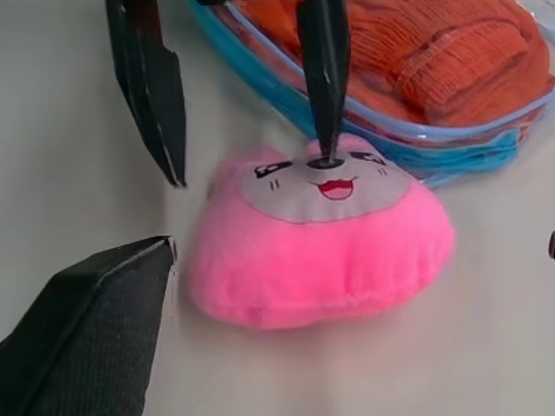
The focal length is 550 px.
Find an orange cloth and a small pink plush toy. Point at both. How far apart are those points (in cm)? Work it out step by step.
Orange cloth: pixel (425, 0), depth: about 30.2 cm
Small pink plush toy: pixel (322, 250), depth: about 17.8 cm
Gap across the image: about 13.9 cm
Depth gap = 30.2 - 17.8 = 12.4 cm
Distance = sqrt(gap across the image^2 + depth gap^2) = sqrt(13.9^2 + 12.4^2) = 18.6 cm
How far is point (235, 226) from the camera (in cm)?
18.1
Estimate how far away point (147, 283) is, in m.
0.089
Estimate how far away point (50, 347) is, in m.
0.061
